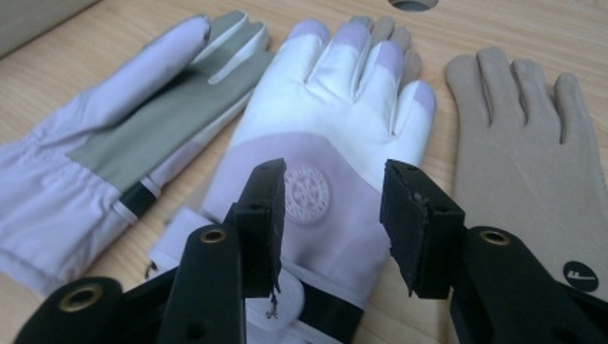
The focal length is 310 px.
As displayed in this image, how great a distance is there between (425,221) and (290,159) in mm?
88

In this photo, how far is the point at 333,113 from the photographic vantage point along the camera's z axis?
0.170 meters

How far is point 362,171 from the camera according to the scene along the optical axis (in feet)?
0.541

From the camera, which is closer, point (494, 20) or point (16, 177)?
point (16, 177)

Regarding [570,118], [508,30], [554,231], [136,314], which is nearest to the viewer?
[136,314]

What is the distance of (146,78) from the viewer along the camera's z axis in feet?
0.658

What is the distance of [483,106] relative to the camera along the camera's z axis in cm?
20.9

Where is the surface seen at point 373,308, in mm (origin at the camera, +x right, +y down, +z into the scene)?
(37, 71, 162)

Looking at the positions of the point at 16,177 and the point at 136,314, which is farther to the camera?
the point at 16,177

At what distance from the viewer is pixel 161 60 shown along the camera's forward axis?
0.658 feet

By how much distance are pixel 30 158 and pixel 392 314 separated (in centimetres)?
22.7

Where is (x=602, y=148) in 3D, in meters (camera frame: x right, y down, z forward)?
(0.197, -0.016, 0.203)

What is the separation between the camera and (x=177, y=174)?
0.214 m

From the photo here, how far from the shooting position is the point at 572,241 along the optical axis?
0.520ft

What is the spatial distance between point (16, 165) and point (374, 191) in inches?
8.18

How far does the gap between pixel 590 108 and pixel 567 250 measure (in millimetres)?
128

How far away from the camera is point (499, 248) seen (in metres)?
0.066

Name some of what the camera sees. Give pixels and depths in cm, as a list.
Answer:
- grey-green palm (135, 122): 20.3 cm
- tan glove (524, 156): 18.2 cm
